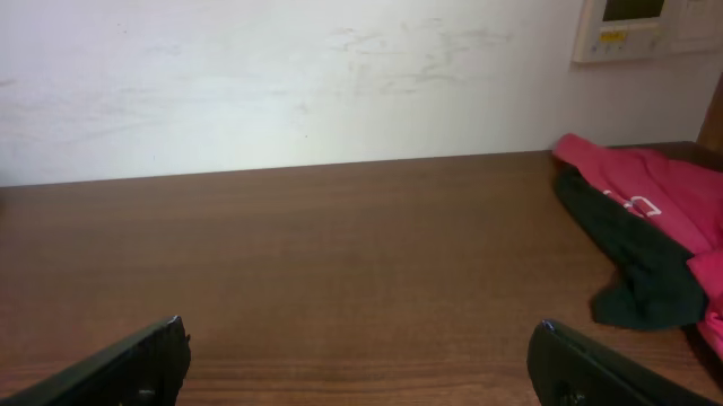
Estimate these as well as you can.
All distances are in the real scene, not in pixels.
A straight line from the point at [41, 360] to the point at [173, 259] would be 0.142 metres long.
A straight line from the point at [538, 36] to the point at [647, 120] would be 0.249 metres long.
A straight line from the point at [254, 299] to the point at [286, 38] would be 0.382 metres long.
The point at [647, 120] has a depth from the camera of 0.605 metres.
